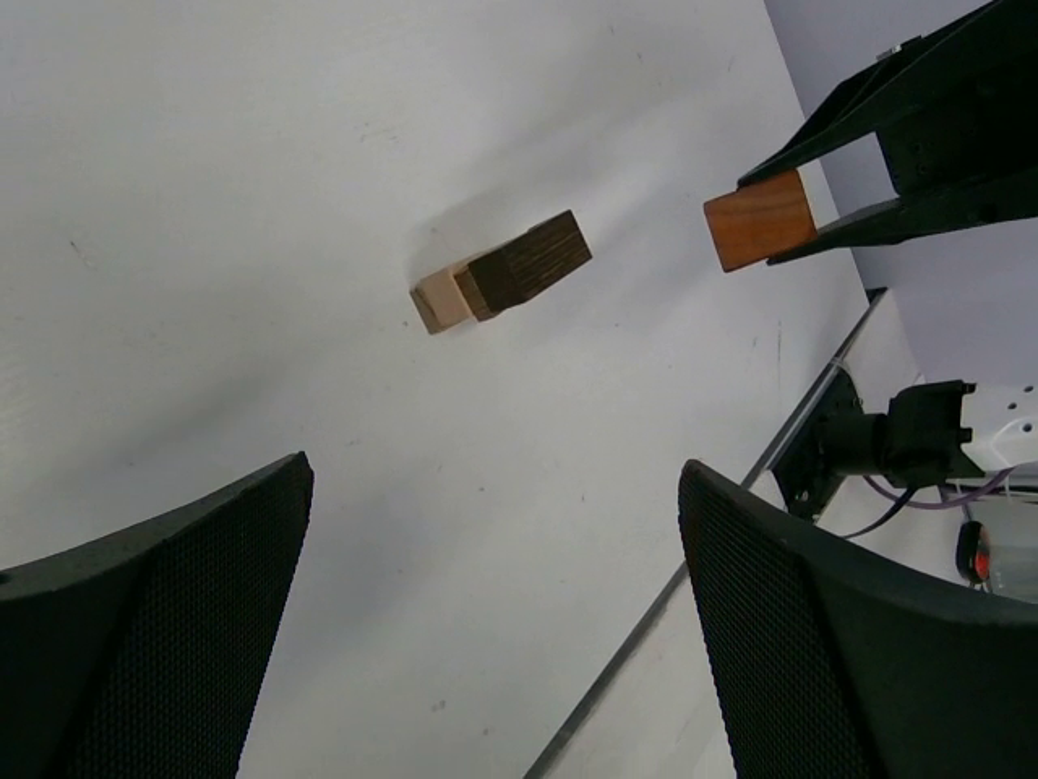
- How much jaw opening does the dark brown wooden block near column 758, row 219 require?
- 0.028 m
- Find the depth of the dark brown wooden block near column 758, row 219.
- 0.252 m
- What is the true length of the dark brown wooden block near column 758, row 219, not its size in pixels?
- 0.040 m
